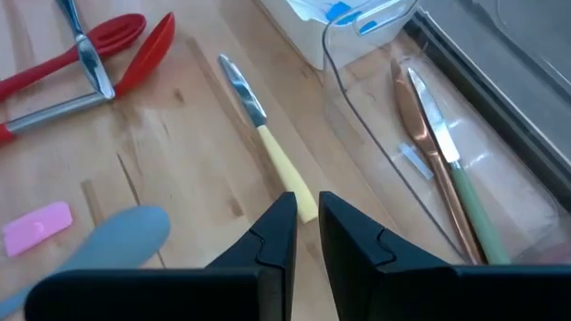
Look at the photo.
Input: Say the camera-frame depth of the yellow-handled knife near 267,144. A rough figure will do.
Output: Around 31 cm
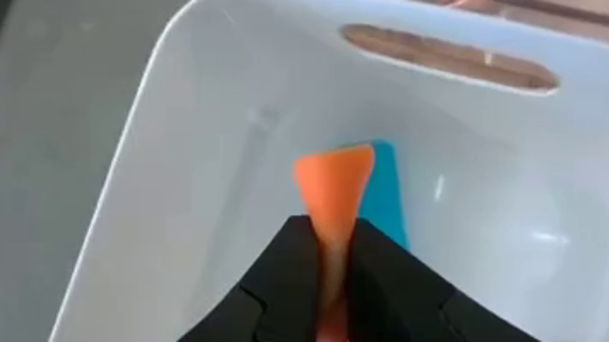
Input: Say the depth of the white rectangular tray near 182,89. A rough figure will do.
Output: Around 15 cm
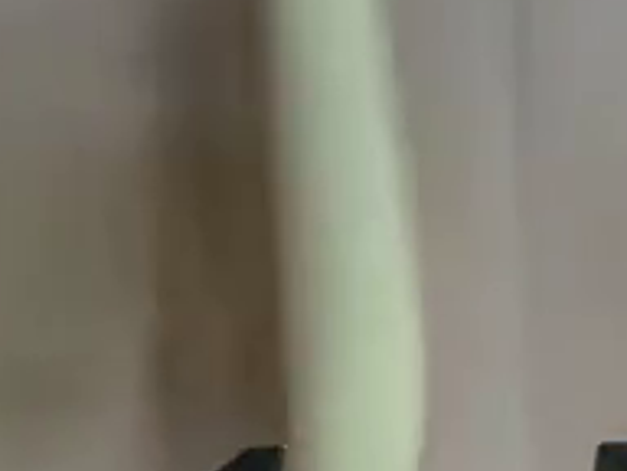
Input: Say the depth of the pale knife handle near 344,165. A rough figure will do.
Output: Around 15 cm
